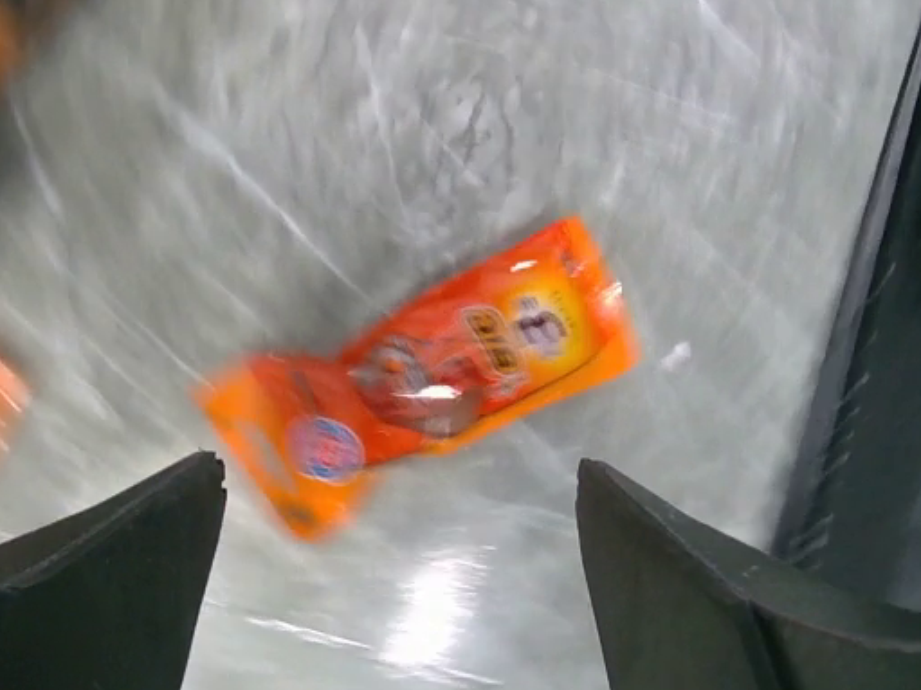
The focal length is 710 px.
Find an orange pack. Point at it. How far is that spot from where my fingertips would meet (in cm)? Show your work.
Where the fingertips would meet: pixel (398, 474), depth ≈ 14.9 cm
Orange pack: pixel (530, 326), depth ≈ 29.7 cm
Ahead = object depth - fingertip depth = 29.7 - 14.9 = 14.8 cm
Right of the fingertips ≈ 5.0 cm
Down from the fingertips ≈ -4.4 cm
Total distance = √(ahead² + right² + down²) = √(14.8² + 5.0² + (-4.4)²) = 16.2 cm
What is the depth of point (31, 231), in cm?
28.6
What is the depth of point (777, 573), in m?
0.087
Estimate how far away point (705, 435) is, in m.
0.335
